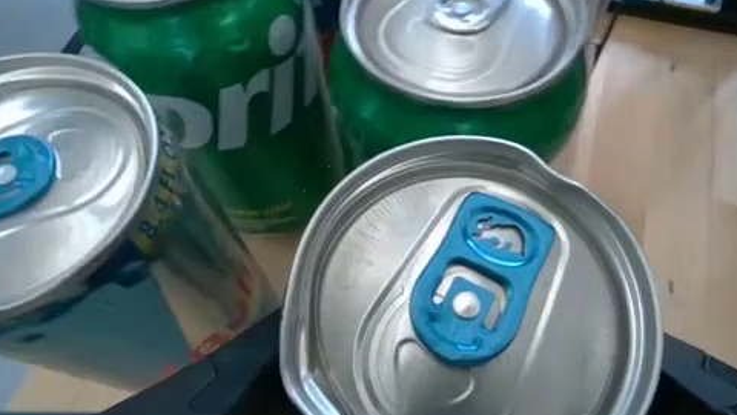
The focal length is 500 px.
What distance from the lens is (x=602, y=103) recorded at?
0.434m

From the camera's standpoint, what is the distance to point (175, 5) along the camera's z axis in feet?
0.411

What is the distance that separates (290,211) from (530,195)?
0.134 meters

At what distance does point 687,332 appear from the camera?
333mm

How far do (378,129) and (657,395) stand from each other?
7.4 centimetres

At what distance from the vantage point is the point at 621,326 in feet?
0.238

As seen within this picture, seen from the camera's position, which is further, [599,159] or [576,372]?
[599,159]

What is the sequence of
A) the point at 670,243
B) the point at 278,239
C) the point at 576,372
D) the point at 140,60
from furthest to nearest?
the point at 670,243 > the point at 278,239 > the point at 140,60 > the point at 576,372

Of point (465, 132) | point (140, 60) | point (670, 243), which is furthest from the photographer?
point (670, 243)

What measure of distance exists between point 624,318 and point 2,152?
10.5 cm

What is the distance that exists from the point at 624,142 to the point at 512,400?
404 mm

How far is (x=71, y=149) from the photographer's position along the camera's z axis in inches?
3.43

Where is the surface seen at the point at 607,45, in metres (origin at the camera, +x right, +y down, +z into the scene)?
(0.226, -0.153, 0.467)

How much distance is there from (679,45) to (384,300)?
51.0 cm

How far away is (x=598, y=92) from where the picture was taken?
1.445 feet

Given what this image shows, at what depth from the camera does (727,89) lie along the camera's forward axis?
0.432 metres

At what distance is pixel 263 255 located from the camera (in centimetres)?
22.1

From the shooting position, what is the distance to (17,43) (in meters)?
1.770

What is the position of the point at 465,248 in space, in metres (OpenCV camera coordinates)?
(0.015, 0.006, 0.076)

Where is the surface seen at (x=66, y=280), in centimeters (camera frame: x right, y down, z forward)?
(-4.5, 1.1, 7.4)

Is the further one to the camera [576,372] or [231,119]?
[231,119]

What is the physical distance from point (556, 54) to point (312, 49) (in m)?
0.077

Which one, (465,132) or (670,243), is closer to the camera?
(465,132)
